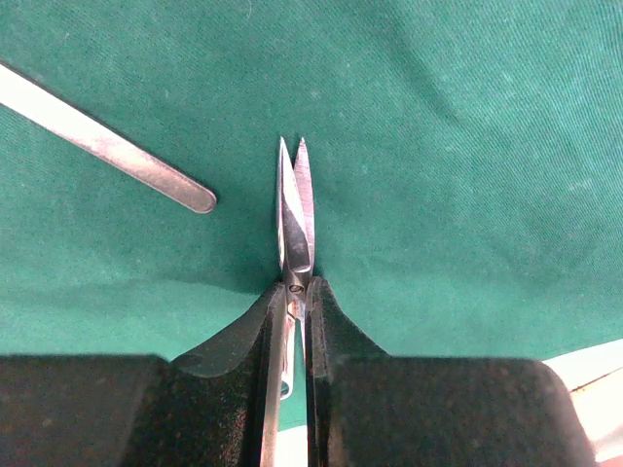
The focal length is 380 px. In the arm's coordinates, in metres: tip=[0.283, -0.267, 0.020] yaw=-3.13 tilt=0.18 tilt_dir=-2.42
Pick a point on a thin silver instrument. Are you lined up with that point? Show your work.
Thin silver instrument: pixel (22, 96)
Spot straight below the gripper: (296, 286)
Offset right in the image ≈ -0.061 m
Offset up in the image ≈ 0.080 m
Image right, in the arm's axes = (cos(yaw), sin(yaw)) = (cos(-3.13), sin(-3.13)) = (-1.000, -0.012)
Image up, in the arm's axes = (-sin(yaw), cos(yaw)) = (0.012, -1.000)
Move = offset right × image right + offset up × image up = -0.061 × (-1.000, -0.012) + 0.080 × (0.012, -1.000) = (0.062, -0.079) m
Target = tip + move = (0.283, -0.267) + (0.062, -0.079) = (0.345, -0.346) m
Distance to move = √(0.062² + (-0.079)²) = 0.100 m
Lined up (within 0.02 m)? 0.100 ≥ 0.02, so no
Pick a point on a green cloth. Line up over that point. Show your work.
Green cloth: pixel (459, 124)
Spot straight below the gripper: (296, 286)
Offset right in the image ≈ 0.048 m
Offset up in the image ≈ 0.065 m
Image right, in the arm's axes = (cos(yaw), sin(yaw)) = (cos(-3.13), sin(-3.13)) = (-1.000, -0.012)
Image up, in the arm's axes = (-sin(yaw), cos(yaw)) = (0.012, -1.000)
Move = offset right × image right + offset up × image up = 0.048 × (-1.000, -0.012) + 0.065 × (0.012, -1.000) = (-0.047, -0.066) m
Target = tip + move = (0.283, -0.267) + (-0.047, -0.066) = (0.236, -0.333) m
Distance to move = √((-0.047)² + (-0.066)²) = 0.081 m
Lined up to begin with (within 0.02 m)? 0.081 ≥ 0.02, so no
